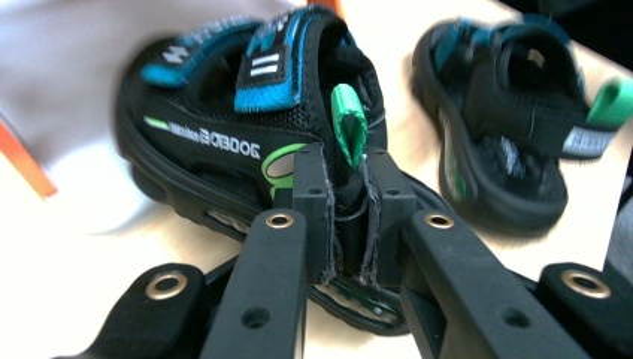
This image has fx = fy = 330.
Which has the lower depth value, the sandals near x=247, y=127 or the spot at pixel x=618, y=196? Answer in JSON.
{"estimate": "sandals near x=247, y=127"}
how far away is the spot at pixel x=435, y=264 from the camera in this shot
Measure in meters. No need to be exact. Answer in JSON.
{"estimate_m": 0.06}
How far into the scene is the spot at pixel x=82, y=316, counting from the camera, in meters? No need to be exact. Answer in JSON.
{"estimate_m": 0.14}
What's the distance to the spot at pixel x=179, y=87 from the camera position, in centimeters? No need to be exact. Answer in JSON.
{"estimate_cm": 13}
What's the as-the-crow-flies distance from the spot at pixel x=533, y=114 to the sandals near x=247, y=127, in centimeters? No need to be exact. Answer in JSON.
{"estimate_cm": 14}
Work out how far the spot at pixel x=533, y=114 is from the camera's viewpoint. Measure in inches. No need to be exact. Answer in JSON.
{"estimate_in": 6}
